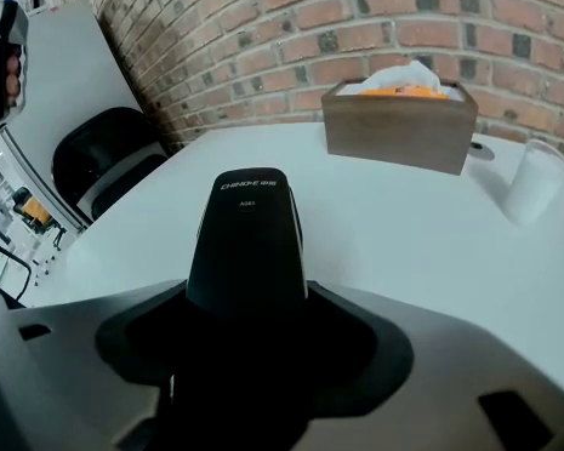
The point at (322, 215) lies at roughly 22.2 cm from the camera.
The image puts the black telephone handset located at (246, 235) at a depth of 10.0 cm.
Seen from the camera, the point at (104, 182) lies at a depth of 48.1 cm.
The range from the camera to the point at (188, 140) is 68.7 cm.
